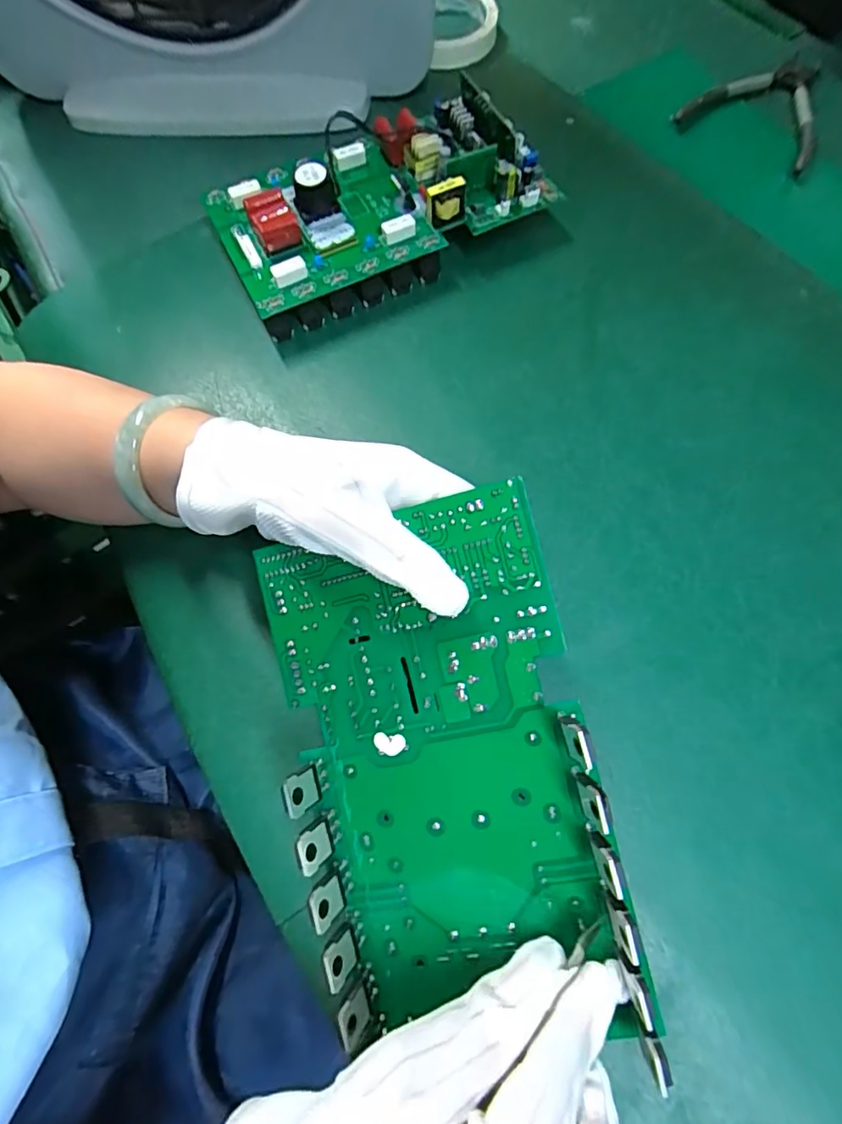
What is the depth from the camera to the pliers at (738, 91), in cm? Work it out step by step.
Opposite edges: (671, 120), (814, 120)
True size across the line of sight: about 12.3 cm
Apparent size = 814 - 671 = 143 px
Focal length: about 520 px
Depth = focal length * true size / apparent size = 520 * 12.3 / 143 = 44.7 cm
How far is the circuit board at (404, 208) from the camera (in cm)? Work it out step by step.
Opposite edges: (239, 280), (516, 126)
True size across the line of sight: about 23.3 cm
Apparent size = sqrt((516 - 239)^2 + (280 - 126)^2) = 317 px
Depth = focal length * true size / apparent size = 520 * 23.3 / 317 = 38.2 cm
